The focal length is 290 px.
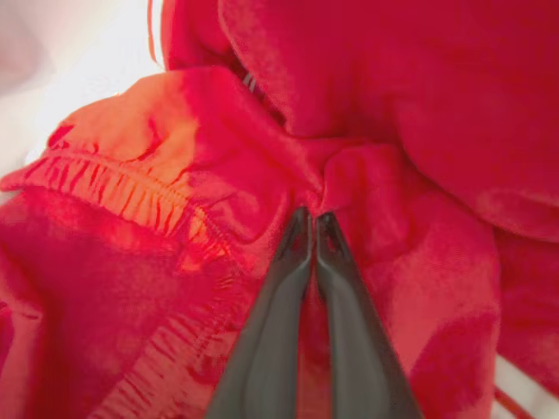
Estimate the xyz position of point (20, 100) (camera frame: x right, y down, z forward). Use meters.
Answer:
(-0.100, -0.042, 0.112)

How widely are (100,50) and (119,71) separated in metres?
0.01

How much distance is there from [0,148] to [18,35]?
4.4 centimetres

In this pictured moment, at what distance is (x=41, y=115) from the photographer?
0.12m

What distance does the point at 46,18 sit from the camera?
10.2 centimetres

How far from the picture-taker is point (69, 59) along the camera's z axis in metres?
0.12

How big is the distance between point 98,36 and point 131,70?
0.02 meters

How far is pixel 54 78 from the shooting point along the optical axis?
11.7 cm

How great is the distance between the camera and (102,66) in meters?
0.13

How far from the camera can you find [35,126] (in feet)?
0.40

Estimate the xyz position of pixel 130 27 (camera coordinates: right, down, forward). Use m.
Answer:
(-0.064, -0.078, 0.122)

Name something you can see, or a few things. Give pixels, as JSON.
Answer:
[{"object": "clothing", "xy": [456, 116]}]

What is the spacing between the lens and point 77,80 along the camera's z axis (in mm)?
123

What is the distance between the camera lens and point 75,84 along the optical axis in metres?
0.12

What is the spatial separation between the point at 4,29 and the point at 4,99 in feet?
0.09
